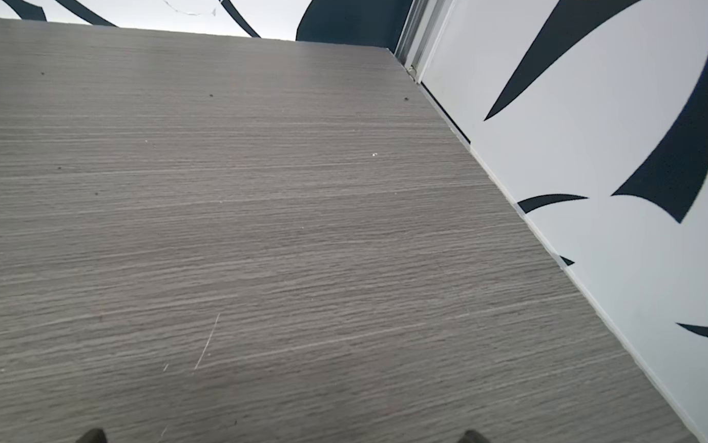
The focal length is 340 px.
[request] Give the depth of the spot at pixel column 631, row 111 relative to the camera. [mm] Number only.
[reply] 305
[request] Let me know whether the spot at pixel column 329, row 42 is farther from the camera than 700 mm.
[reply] Nope.
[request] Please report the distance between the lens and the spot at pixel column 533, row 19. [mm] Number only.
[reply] 370
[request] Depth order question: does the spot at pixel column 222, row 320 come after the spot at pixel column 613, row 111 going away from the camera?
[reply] Nope.
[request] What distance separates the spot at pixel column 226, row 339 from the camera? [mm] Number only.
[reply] 153
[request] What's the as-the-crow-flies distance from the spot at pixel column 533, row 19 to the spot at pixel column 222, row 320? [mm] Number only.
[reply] 382
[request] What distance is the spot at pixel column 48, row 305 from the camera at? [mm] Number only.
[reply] 137
